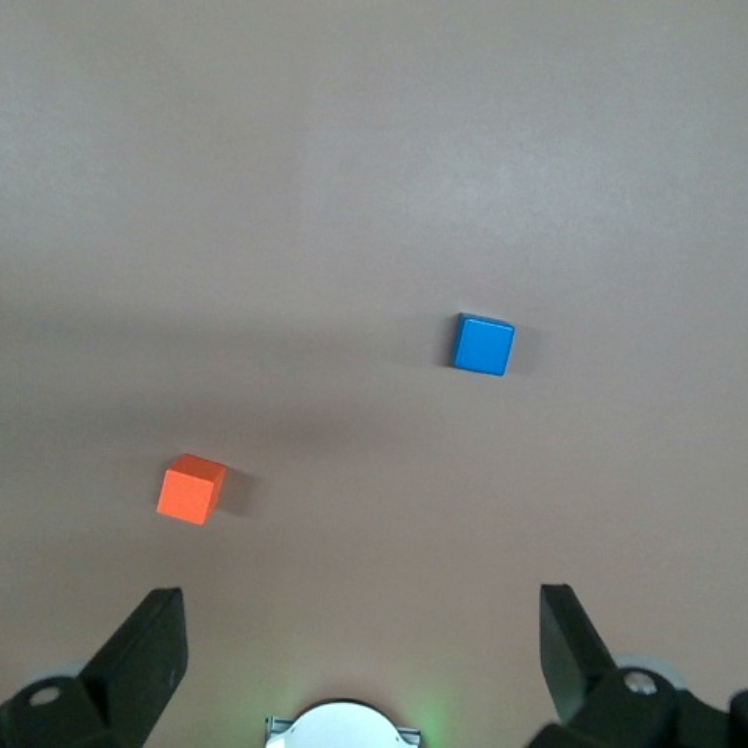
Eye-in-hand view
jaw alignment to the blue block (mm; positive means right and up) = [93, 44]
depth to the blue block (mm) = 582
